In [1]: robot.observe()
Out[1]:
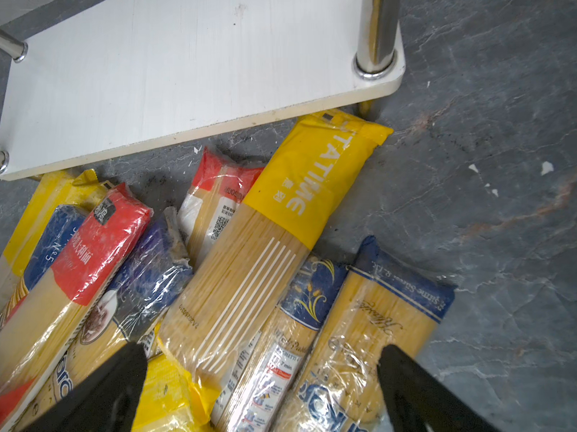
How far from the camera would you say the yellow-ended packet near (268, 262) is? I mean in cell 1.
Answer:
~19.8 centimetres
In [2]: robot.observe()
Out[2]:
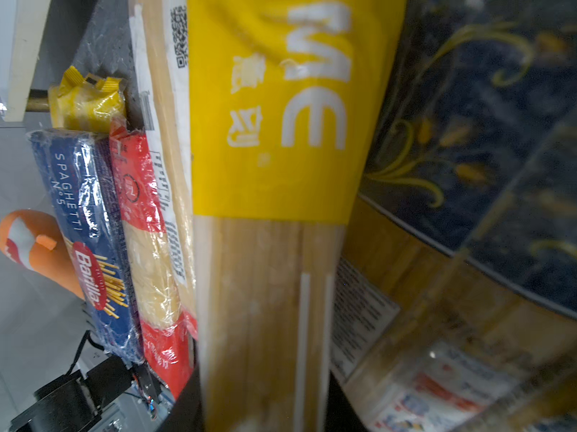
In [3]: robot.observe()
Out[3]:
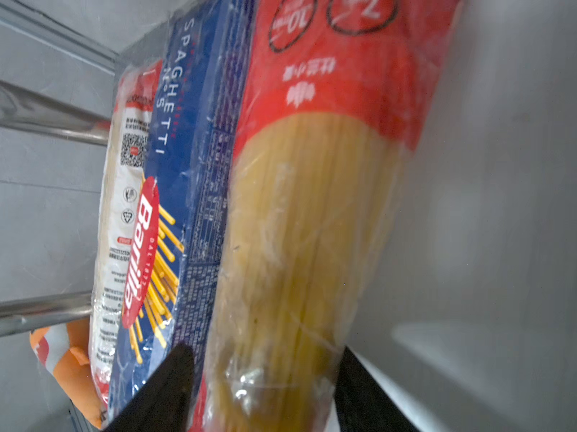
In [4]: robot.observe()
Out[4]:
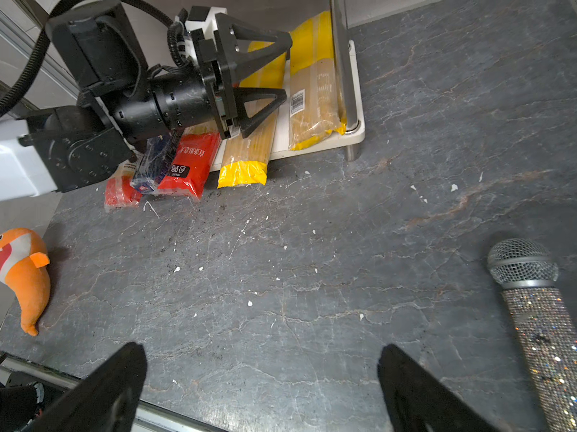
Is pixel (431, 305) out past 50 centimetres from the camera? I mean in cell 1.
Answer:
no
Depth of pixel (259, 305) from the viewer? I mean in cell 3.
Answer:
~7.9 centimetres
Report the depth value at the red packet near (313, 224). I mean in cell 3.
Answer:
~7.8 centimetres
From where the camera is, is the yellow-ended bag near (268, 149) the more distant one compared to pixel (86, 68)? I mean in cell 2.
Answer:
no
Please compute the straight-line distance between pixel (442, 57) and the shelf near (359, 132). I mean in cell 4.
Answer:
~23.2 centimetres
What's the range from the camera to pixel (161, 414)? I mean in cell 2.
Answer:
~39.7 centimetres
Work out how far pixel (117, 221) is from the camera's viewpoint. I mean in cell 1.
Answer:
~21.7 centimetres
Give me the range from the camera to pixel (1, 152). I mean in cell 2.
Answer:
~48.3 centimetres
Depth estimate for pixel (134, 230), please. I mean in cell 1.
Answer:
~21.6 centimetres
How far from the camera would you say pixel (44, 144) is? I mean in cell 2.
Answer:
~18.4 centimetres
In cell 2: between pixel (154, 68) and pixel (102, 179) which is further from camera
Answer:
pixel (102, 179)
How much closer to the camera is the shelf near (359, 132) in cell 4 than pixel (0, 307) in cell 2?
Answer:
12.2 centimetres
